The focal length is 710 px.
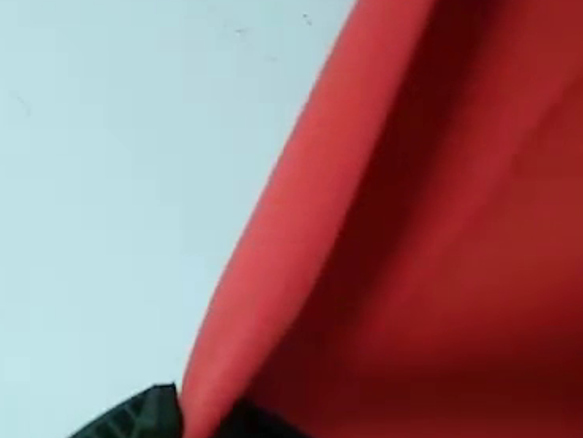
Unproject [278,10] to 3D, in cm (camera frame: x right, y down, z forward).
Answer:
(-0.7, -9.5, 33.9)

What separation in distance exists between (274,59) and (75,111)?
0.319ft

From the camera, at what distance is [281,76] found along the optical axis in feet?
1.160

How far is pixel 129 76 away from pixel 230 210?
0.088 meters

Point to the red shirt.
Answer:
(487,265)

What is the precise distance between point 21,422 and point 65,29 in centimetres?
23.4

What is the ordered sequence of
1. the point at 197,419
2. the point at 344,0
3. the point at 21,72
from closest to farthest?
the point at 197,419 < the point at 21,72 < the point at 344,0

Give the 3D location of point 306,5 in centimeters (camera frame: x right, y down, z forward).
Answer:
(0.6, -9.7, 34.2)

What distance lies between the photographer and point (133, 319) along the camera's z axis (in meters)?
0.396

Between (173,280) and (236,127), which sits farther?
(173,280)

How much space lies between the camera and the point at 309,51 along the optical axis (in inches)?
13.85

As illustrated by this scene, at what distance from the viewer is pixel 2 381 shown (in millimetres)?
392

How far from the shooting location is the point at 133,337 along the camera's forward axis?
0.401m

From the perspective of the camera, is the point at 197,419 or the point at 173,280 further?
the point at 173,280

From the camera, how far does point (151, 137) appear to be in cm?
34.9

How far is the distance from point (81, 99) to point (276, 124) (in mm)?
96

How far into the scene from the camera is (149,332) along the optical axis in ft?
1.322

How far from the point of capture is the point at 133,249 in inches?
14.73
